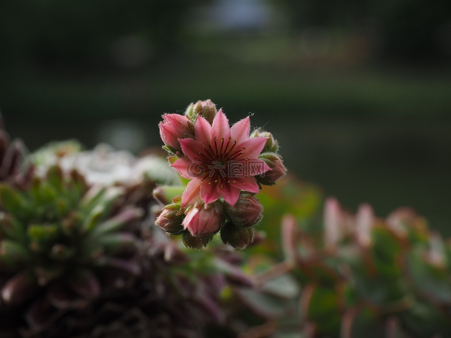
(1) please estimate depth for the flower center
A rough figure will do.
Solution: Around 0.20 meters.
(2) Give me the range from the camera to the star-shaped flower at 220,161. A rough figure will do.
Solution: It's about 0.20 meters away.
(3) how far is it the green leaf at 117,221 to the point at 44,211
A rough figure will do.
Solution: Somewhere around 0.03 meters.
